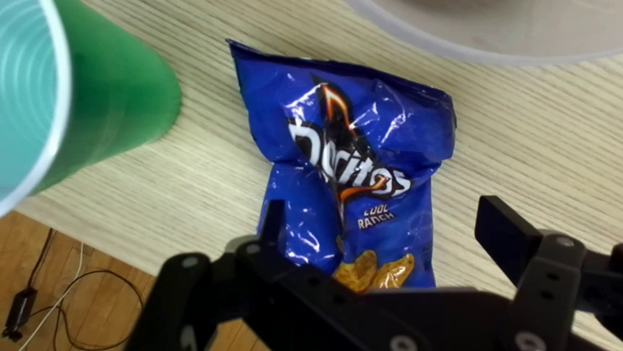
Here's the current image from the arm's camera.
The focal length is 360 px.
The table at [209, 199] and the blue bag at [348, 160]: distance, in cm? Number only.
9.9
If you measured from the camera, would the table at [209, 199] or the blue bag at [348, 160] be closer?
blue bag
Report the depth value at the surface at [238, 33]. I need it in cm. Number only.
20.2
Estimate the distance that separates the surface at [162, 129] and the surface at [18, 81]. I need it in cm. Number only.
6.5
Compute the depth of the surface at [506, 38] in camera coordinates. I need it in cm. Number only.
18.1
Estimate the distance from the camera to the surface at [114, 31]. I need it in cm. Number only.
13.9
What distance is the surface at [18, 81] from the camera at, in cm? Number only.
16.6
